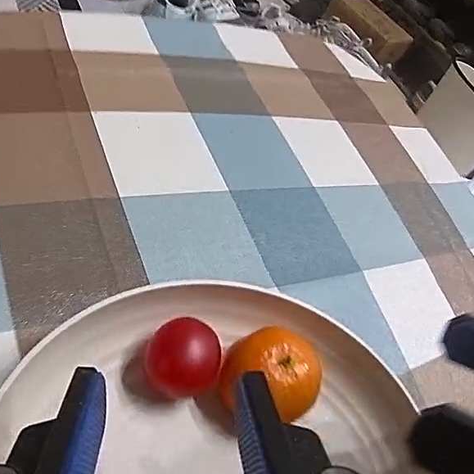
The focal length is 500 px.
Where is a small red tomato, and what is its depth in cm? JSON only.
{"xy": [183, 355], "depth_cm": 20.9}
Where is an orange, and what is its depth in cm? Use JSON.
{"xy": [283, 355], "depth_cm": 21.3}
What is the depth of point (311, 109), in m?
0.414
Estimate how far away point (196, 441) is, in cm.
21.5
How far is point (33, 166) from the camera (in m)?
0.281
